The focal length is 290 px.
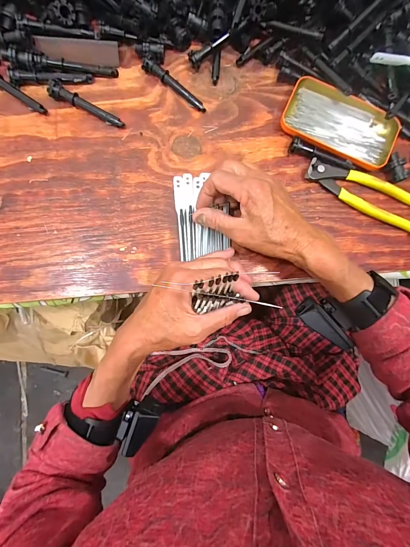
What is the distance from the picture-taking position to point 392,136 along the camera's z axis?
1.210 feet

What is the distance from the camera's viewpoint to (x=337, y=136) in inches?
14.81

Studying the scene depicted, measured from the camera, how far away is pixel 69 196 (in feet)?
1.141

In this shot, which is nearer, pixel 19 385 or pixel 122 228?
pixel 122 228

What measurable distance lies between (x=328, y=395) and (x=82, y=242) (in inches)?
19.04

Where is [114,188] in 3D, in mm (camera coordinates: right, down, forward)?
(-112, -105, 354)

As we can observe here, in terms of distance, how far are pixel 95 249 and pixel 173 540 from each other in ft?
0.921

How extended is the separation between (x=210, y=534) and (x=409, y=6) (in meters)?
0.589

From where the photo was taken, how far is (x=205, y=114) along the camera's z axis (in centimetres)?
37.0

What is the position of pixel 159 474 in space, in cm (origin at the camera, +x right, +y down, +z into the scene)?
(-3.6, 16.2, 23.0)

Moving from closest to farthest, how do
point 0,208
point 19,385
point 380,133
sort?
point 0,208
point 380,133
point 19,385

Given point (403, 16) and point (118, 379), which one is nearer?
point (118, 379)

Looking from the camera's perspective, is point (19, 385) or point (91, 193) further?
point (19, 385)

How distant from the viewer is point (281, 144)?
0.373 m

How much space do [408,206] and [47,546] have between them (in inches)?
20.28

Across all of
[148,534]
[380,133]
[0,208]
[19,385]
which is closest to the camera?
[148,534]

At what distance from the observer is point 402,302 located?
0.282 meters

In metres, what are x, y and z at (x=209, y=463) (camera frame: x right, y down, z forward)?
(0.003, 0.160, 0.240)

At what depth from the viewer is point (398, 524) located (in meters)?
0.182

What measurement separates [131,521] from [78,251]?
26.5cm

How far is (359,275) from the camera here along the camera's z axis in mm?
283

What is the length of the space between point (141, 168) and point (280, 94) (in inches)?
8.36

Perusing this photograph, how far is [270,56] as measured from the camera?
1.219 ft
